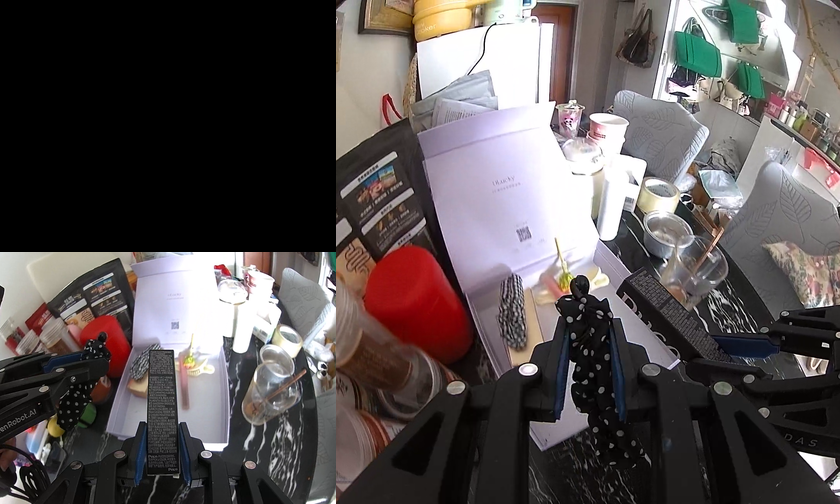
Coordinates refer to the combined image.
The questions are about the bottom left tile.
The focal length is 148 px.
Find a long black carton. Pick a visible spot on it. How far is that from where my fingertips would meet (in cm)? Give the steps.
Where the fingertips would meet: pixel (164, 427), depth ≈ 12.9 cm
Long black carton: pixel (162, 405), depth ≈ 12.1 cm
Forward = object depth - fingertip depth = 12.1 - 12.9 = -0.8 cm
Right of the fingertips ≈ -0.1 cm
Down from the fingertips ≈ -2.2 cm
Distance = √(forward² + right² + down²) = √((-0.8)² + (-0.1)² + (-2.2)²) = 2.3 cm
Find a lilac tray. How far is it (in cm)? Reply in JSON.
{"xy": [226, 395], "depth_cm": 25.9}
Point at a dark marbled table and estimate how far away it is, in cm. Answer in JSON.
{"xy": [273, 438], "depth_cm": 23.1}
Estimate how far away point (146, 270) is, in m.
0.315
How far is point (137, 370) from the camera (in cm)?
29.1
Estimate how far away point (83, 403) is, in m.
0.121
